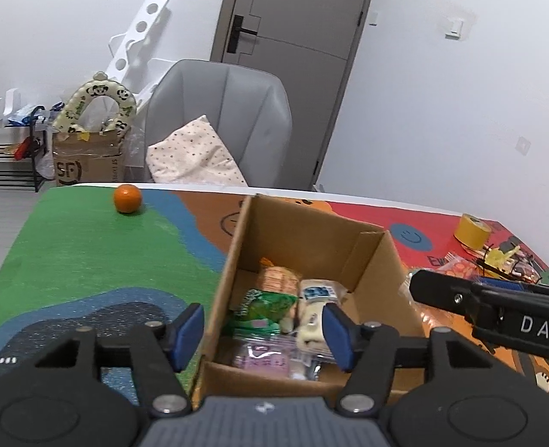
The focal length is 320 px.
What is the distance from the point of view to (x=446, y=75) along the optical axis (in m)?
1.13

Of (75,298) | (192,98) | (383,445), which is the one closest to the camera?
(383,445)

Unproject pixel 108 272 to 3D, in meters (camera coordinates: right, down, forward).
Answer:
(-0.187, 0.054, 0.323)

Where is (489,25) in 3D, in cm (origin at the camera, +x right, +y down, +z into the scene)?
(84.9, -78.3, 86.8)

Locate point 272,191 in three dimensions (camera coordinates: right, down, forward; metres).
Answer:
(-0.003, -0.059, 0.597)

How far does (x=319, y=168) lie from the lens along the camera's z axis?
7.457 feet

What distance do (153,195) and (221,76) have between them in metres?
0.69

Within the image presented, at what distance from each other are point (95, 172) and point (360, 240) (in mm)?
1606

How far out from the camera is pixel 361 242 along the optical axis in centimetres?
34.4

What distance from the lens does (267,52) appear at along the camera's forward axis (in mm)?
1736

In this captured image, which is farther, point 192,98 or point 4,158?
point 4,158

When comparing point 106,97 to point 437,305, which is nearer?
point 437,305

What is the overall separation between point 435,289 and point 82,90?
5.250 ft

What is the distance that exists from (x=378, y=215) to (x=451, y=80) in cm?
94.6

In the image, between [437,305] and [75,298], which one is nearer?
[437,305]

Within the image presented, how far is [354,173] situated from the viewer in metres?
1.85

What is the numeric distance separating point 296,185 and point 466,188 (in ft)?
4.55

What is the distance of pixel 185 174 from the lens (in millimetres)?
956

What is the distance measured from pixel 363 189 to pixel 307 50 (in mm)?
926

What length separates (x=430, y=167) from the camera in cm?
126.2

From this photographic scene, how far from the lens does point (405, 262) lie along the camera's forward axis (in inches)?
19.41

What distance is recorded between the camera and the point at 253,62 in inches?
68.95

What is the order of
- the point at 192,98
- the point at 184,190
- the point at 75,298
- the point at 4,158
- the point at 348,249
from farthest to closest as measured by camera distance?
the point at 4,158 > the point at 192,98 > the point at 184,190 > the point at 348,249 > the point at 75,298
